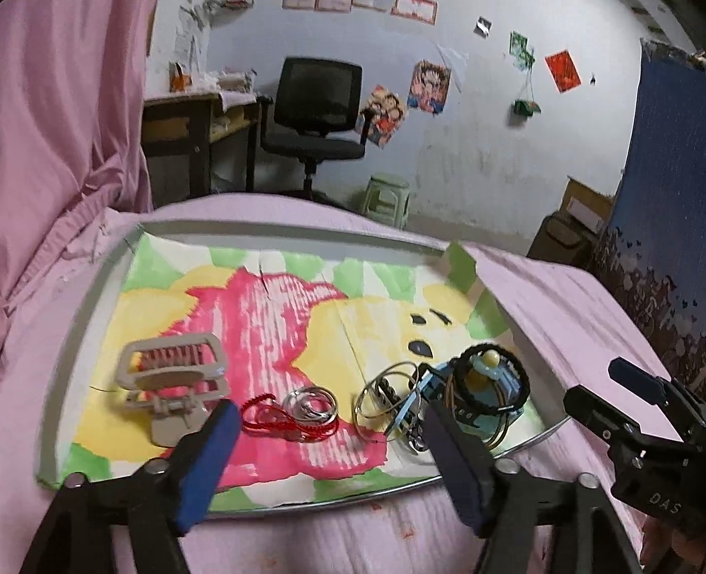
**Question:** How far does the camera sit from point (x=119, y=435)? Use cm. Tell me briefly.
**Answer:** From the lens, point (x=119, y=435) is about 11.5 cm away.

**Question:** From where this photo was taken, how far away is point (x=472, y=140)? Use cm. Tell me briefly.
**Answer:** The distance from the camera to point (x=472, y=140) is 191.0 cm.

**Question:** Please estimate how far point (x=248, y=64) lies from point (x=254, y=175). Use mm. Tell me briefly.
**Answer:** The actual distance between point (x=248, y=64) and point (x=254, y=175) is close to 741 mm.

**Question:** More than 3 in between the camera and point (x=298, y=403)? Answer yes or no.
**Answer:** Yes

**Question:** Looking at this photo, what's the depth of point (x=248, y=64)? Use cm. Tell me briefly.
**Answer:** The distance from the camera to point (x=248, y=64) is 139.6 cm.

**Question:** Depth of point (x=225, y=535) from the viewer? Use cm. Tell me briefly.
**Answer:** The camera is separated from point (x=225, y=535) by 9.8 cm.

